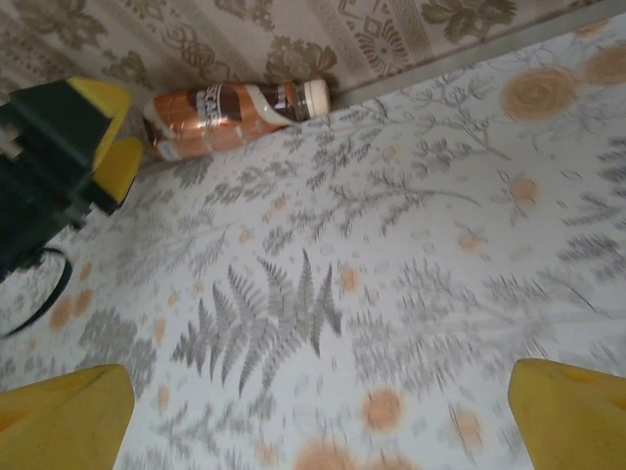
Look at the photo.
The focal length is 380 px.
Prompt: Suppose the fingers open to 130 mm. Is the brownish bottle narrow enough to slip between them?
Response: Yes

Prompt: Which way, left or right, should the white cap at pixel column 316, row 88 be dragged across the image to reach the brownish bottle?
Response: Left

